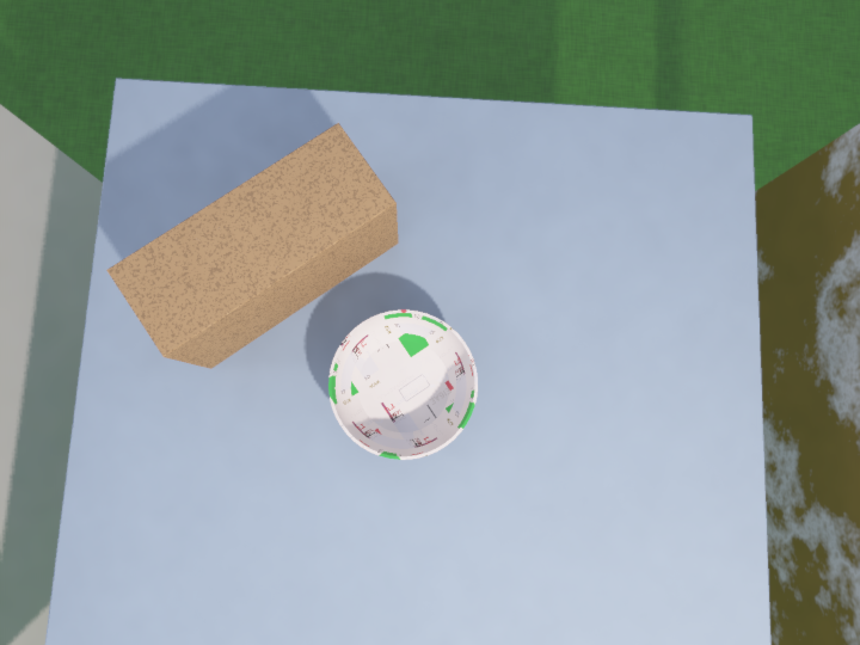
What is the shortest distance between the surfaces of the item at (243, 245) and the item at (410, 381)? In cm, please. Approx. 5.7 centimeters.
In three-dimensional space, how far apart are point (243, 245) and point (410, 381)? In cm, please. Approx. 21.2 centimeters.
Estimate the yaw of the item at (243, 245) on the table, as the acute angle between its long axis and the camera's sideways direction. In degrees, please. Approx. 35 deg.
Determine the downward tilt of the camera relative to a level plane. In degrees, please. Approx. 81 deg.
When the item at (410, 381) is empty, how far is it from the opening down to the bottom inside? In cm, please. Approx. 4.8 centimeters.
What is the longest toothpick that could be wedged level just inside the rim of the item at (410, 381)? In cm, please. Approx. 13.3 centimeters.
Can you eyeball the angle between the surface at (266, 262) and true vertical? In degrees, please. Approx. 90 deg.
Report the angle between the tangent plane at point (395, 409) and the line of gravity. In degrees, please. Approx. 90 deg.
